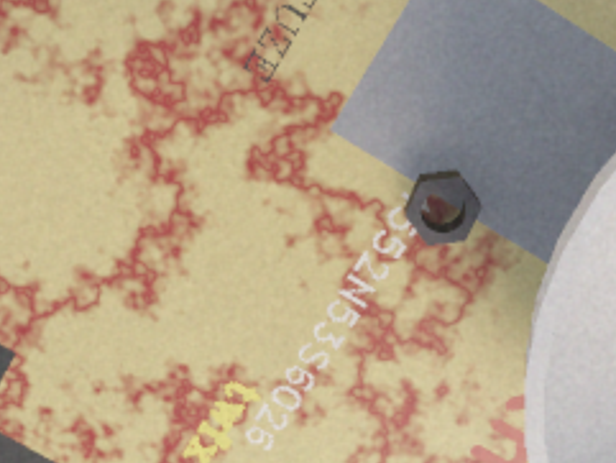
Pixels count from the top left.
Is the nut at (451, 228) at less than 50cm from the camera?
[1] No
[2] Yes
2
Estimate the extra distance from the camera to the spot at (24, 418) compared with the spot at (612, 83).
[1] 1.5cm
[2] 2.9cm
2
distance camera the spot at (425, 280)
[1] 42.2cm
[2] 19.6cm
2
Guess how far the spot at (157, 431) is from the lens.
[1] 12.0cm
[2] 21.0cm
2
